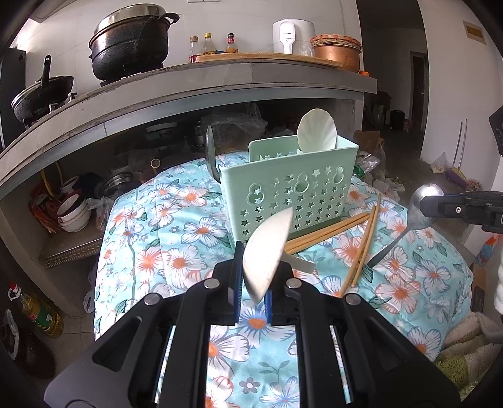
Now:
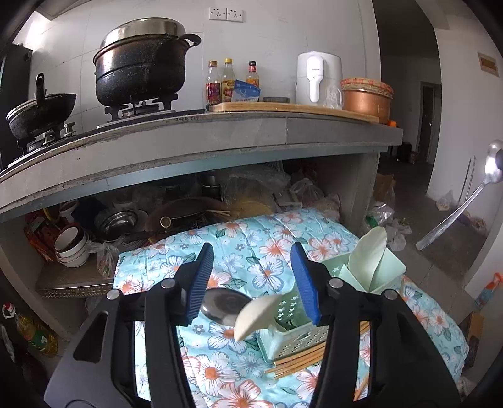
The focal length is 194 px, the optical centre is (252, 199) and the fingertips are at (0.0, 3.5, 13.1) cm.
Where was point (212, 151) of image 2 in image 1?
[190, 91]
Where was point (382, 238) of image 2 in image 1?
[331, 122]
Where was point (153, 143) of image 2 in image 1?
[143, 89]
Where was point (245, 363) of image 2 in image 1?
[214, 256]
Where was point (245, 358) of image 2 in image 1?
[214, 252]
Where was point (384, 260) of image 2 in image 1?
[339, 146]
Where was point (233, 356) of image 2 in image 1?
[203, 248]
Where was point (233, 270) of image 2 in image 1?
[211, 186]
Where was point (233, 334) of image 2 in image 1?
[205, 231]
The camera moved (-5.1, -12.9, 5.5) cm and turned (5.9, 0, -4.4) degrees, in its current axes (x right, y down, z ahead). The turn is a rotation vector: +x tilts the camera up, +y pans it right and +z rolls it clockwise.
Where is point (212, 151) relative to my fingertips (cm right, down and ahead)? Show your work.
In image 1: (190, 91)
Lens distortion: too large to triangulate
Estimated depth ≈ 34.5 cm
Right of the camera ≈ -7.3 cm
Down from the camera ≈ -8.9 cm
Offset = (right, down, depth) − fingertips = (-7.3, -8.9, 34.5) − (0.0, 3.5, 13.1) = (-7.3, -12.4, 21.4) cm
Would closing now pinch that exact spot? no
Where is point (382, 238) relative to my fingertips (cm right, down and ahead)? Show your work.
In image 1: (331, 122)
Lens distortion: too large to triangulate
Estimated depth ≈ 21.3 cm
Right of the camera ≈ 17.3 cm
Down from the camera ≈ 5.2 cm
Offset = (right, down, depth) − fingertips = (17.3, 5.2, 21.3) − (0.0, 3.5, 13.1) = (17.3, 1.7, 8.2) cm
Would closing now pinch that exact spot? no
